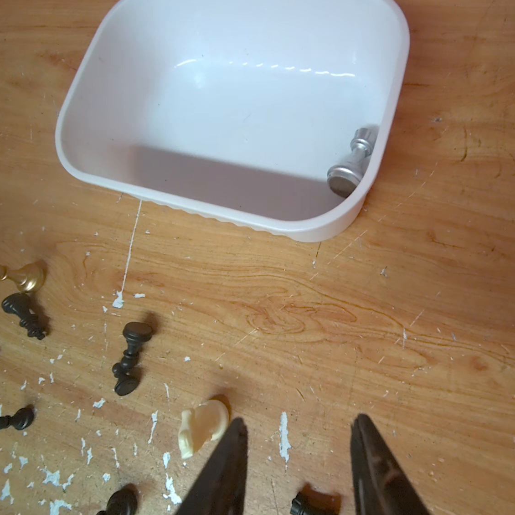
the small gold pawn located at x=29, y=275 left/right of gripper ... left
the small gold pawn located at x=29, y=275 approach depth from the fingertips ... 7.1 inches
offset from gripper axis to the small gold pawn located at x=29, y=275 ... left by 9.9 inches, then down by 2.0 inches
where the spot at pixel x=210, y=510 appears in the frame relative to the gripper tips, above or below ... below
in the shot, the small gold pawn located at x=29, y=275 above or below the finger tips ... above
